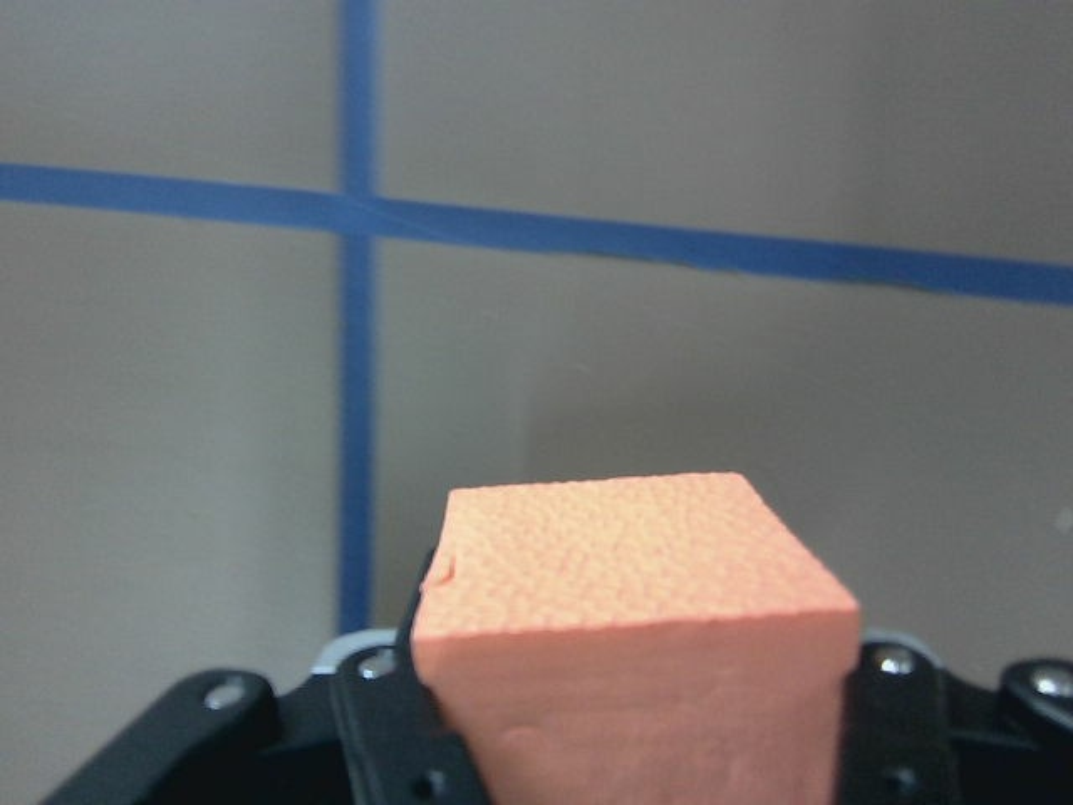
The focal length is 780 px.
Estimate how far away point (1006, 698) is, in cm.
10.4
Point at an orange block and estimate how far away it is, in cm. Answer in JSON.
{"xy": [631, 641], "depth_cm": 10.7}
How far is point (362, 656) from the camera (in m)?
0.11
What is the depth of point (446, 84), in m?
0.21
